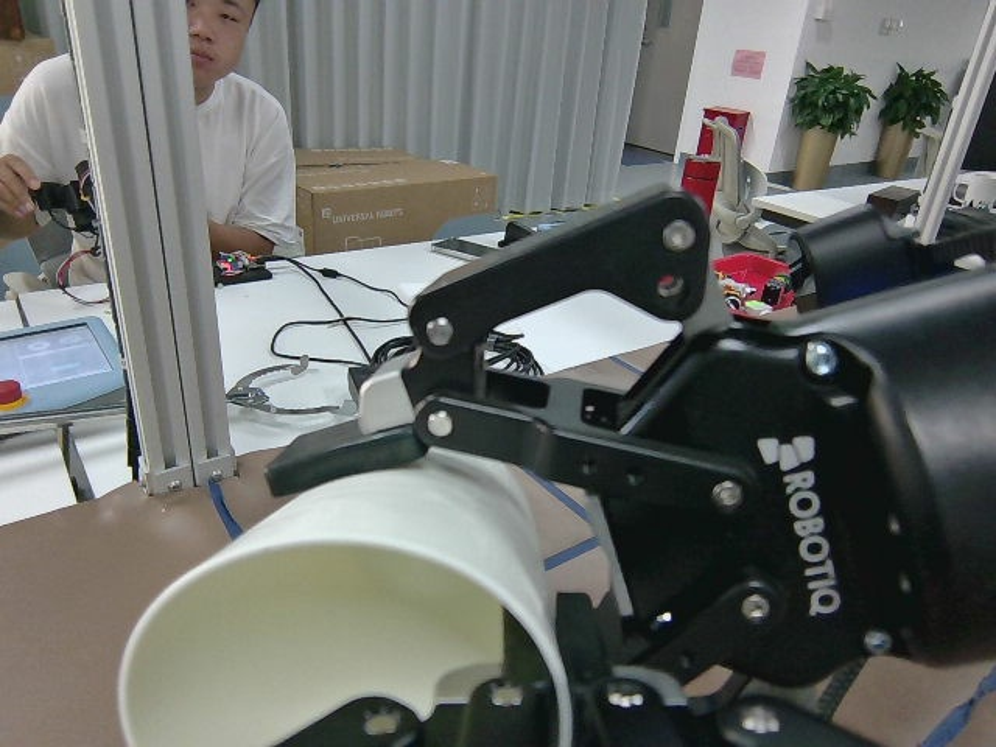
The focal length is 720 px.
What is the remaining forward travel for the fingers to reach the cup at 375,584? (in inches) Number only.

1.5

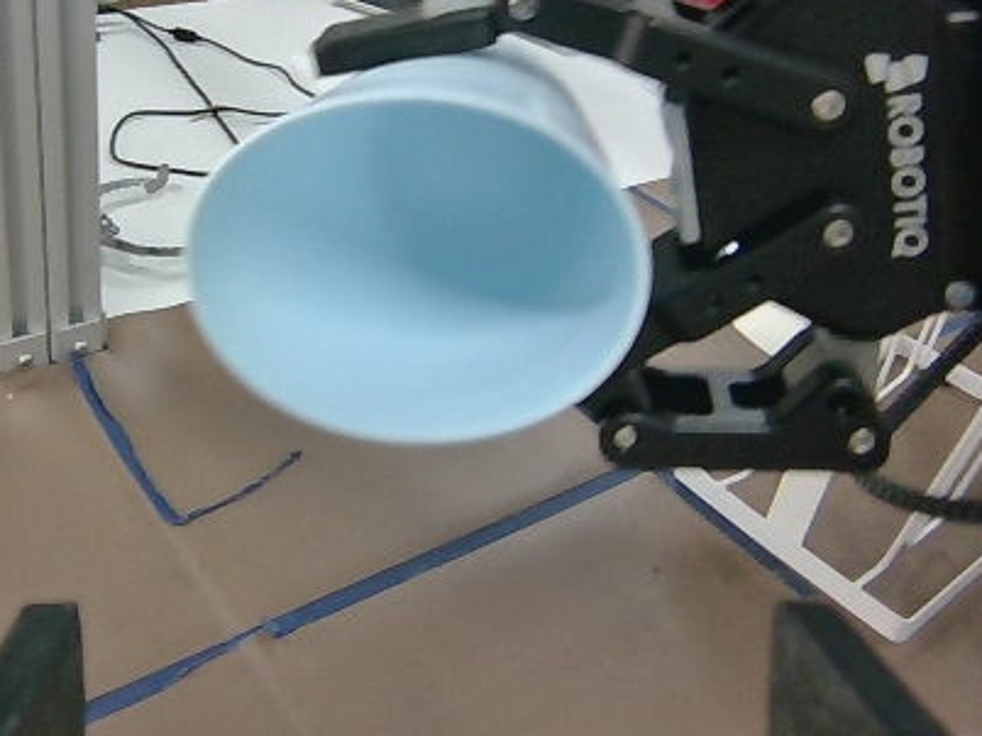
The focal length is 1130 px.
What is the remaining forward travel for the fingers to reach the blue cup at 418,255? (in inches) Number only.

3.1

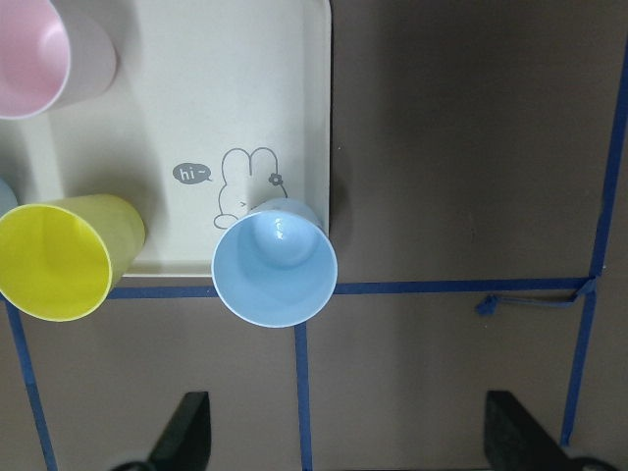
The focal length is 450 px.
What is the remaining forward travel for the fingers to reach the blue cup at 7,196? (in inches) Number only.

7.1

